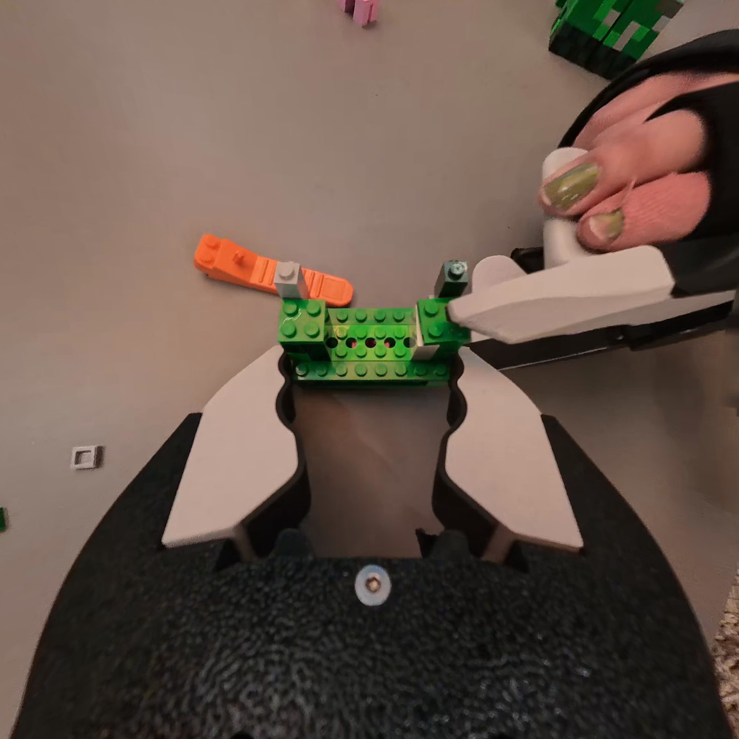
<question>Guess how far the flat orange plastic brick separator at (248, 264) is from the lens.</question>
<answer>Close to 14.5 cm.</answer>
<question>Can you see whether the plain grey tabletop at (120, 160) or the light grey upright brick at (290, 280) is farther from the camera?</question>
<answer>The more distant is the plain grey tabletop.</answer>
<question>The green studded brick assembly at (370, 348) — depth?</question>
<answer>I'd estimate 13.3 cm.</answer>
